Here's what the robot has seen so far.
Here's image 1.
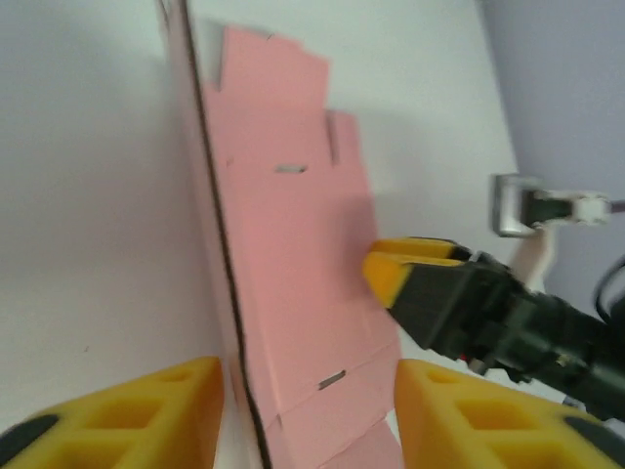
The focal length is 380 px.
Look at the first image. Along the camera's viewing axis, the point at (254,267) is 23 centimeters out.
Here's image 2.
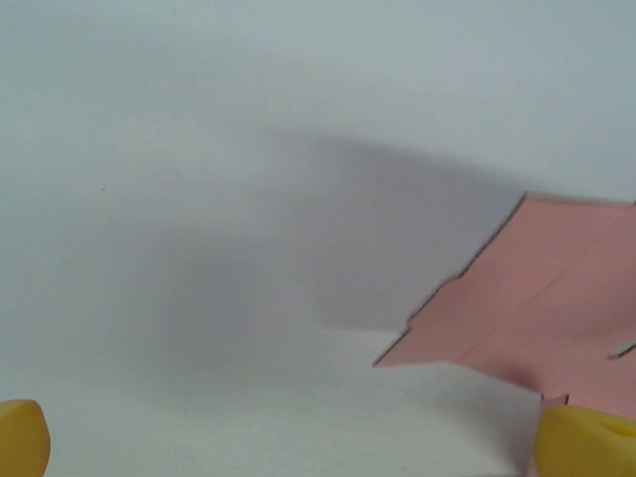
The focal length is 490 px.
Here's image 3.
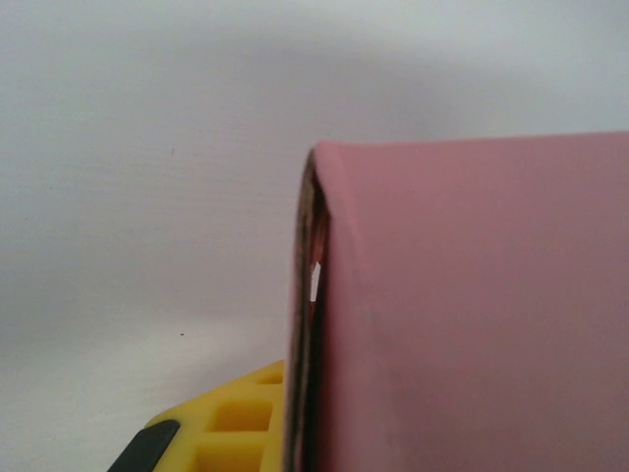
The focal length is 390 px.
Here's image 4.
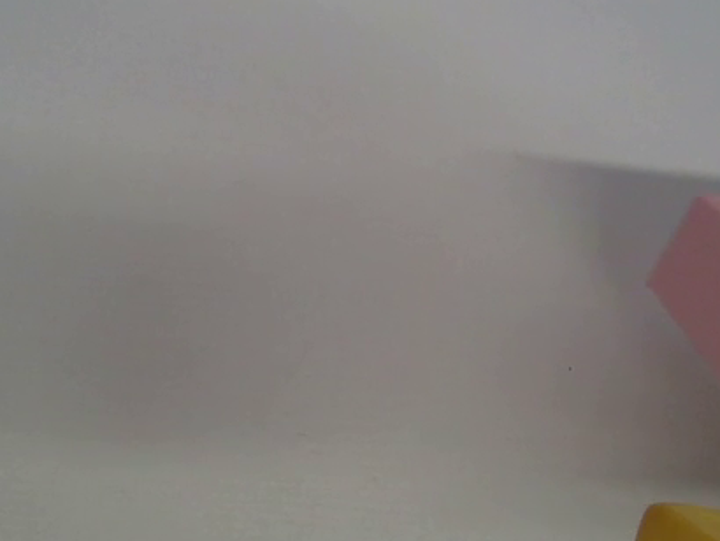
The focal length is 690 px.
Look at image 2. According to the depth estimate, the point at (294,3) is 29 centimeters from the camera.
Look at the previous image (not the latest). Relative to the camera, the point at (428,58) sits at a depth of 27 centimeters.
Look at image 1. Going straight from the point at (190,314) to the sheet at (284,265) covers 7 centimeters.
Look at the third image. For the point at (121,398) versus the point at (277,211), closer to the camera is the point at (121,398).
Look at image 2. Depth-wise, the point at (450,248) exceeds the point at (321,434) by 4 centimeters.
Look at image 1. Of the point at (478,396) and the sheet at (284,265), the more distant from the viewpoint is the sheet at (284,265).
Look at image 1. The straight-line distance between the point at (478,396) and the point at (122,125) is 20 centimeters.
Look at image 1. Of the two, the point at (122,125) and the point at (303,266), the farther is the point at (303,266).
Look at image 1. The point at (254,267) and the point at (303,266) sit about 4 centimeters from each other.
